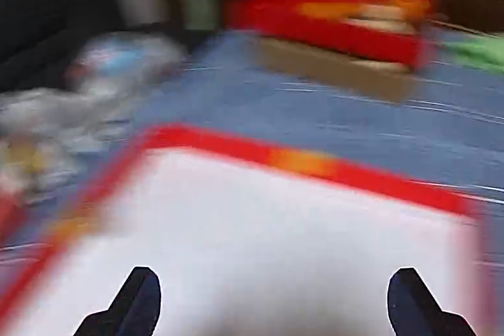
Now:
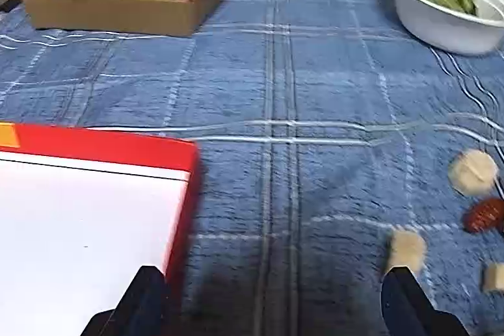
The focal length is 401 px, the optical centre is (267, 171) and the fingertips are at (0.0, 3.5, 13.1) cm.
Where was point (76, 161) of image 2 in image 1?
[376, 195]
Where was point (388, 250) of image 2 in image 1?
out of view
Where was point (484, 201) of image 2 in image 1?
out of view
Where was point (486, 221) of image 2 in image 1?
out of view
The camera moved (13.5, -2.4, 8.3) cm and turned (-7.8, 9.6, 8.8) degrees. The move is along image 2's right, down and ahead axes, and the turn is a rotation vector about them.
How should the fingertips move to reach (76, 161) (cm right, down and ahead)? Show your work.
Same point in image 1: (376, 195)
Lens distortion: too large to triangulate
Depth by eye ≈ 22.2 cm
Right of the camera ≈ -11.5 cm
Down from the camera ≈ -0.6 cm
From the fingertips = (right, down, depth) - fingertips = (-11.5, -0.6, 22.2) - (0.0, 3.5, 13.1) = (-11.5, -4.1, 9.1) cm
Between the fingers? no
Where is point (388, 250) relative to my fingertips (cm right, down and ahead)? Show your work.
Same point in image 1: out of view, so can't triangulate
Depth by eye ≈ 19.5 cm
Right of the camera ≈ 6.1 cm
Down from the camera ≈ 4.0 cm
From the fingertips = (right, down, depth) - fingertips = (6.1, 4.0, 19.5) - (0.0, 3.5, 13.1) = (6.1, 0.5, 6.4) cm
Between the fingers? no
